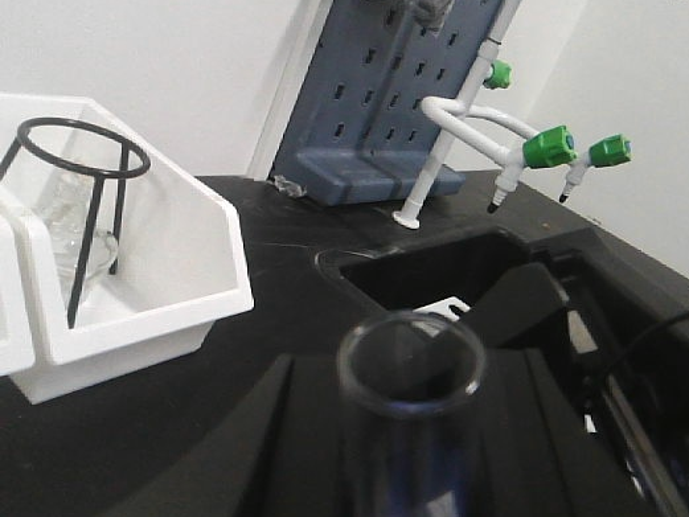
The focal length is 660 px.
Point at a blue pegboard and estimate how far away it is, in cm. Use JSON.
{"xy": [396, 74], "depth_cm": 96.5}
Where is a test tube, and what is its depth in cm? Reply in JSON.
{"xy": [410, 425], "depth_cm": 8.4}
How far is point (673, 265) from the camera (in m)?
1.408
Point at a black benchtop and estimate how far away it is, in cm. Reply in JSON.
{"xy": [284, 319], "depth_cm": 60.4}
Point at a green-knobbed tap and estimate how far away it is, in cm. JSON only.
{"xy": [529, 142], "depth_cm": 72.8}
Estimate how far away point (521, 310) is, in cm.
25.1
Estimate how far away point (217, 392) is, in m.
0.480
